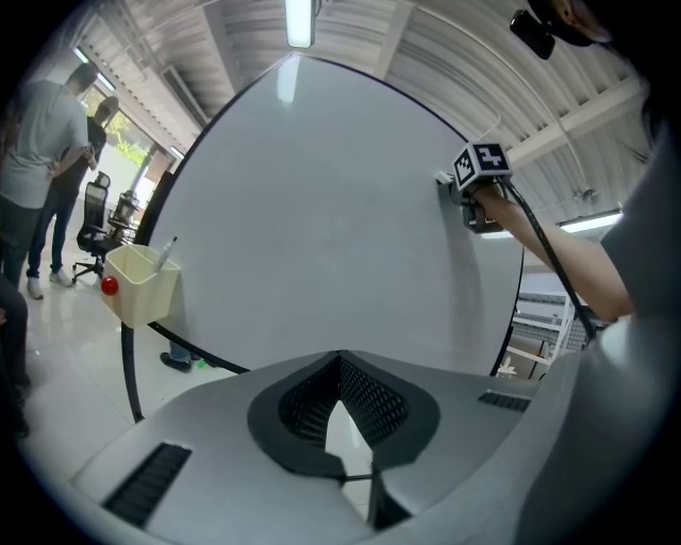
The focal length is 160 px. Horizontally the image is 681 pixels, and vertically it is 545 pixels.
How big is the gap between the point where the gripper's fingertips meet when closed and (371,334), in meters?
0.23

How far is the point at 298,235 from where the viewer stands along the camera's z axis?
0.934 feet

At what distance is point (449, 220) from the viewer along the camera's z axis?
1.187 feet

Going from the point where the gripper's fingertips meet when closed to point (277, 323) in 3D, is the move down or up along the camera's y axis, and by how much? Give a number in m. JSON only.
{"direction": "down", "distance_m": 0.041}

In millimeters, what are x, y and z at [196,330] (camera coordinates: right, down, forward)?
(-283, 115, 244)

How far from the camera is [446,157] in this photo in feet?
1.20

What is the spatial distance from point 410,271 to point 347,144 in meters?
0.32

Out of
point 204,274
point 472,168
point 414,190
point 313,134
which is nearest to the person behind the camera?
point 472,168

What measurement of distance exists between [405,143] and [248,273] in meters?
0.48

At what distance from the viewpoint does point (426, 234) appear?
13.55 inches

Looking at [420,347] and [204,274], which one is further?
[420,347]

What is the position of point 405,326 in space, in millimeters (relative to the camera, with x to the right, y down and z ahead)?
(148, 121, 334)

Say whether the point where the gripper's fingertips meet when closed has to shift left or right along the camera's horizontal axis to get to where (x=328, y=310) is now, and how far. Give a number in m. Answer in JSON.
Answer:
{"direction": "left", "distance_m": 0.030}

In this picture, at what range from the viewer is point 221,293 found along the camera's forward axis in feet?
0.84

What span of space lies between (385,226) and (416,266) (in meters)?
0.11

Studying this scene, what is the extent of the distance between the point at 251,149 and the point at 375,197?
0.919 feet

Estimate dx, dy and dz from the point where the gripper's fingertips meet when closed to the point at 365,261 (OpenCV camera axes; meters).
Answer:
(0.042, -0.075, 0.202)

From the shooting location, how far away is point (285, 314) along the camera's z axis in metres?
0.28

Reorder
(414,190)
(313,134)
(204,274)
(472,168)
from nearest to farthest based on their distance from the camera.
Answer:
(472,168) < (204,274) < (313,134) < (414,190)

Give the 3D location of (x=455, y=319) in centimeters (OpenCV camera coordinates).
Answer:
(31.5, 13.0, 37.1)

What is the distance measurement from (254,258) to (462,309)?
519 millimetres

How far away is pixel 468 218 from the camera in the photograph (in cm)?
26.0

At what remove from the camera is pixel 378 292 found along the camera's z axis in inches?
12.53

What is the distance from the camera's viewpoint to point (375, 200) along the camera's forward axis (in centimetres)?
31.6

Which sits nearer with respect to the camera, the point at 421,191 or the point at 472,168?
the point at 472,168

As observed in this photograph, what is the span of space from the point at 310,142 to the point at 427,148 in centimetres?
32.1

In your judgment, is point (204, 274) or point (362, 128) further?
point (362, 128)
